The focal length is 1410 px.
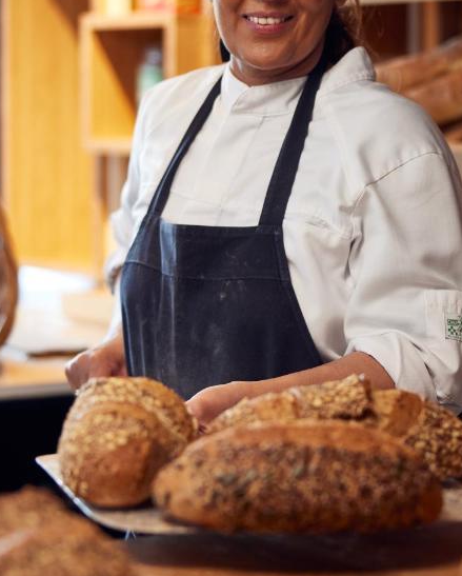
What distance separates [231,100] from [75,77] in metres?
2.91

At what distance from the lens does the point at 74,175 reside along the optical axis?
182 inches

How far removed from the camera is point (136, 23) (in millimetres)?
3703

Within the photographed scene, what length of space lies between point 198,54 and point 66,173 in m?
1.11

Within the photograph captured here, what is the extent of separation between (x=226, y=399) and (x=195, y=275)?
1.29ft

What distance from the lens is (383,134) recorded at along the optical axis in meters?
1.60

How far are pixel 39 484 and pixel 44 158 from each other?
1934mm

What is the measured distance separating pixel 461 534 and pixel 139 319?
712 millimetres

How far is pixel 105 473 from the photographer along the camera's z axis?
1075mm

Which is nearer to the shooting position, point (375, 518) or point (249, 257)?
point (375, 518)

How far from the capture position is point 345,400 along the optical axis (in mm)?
1152

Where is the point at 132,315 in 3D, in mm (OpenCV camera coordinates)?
(-125, 35, 1785)

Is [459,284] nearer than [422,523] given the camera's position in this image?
No

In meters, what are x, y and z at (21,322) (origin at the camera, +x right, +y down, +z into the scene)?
(-0.47, 0.08, 3.14)

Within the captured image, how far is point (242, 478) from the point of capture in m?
1.01

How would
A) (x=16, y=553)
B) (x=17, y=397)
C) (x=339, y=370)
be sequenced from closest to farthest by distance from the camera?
(x=16, y=553) < (x=339, y=370) < (x=17, y=397)

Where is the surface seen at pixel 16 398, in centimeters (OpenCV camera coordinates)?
(-38, 20, 251)

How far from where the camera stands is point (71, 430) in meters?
1.13

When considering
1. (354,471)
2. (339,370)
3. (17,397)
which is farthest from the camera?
(17,397)

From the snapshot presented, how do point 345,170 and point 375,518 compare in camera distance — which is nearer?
point 375,518

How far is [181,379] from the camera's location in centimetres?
172

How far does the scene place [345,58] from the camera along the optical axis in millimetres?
1719

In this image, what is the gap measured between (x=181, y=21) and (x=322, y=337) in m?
2.12
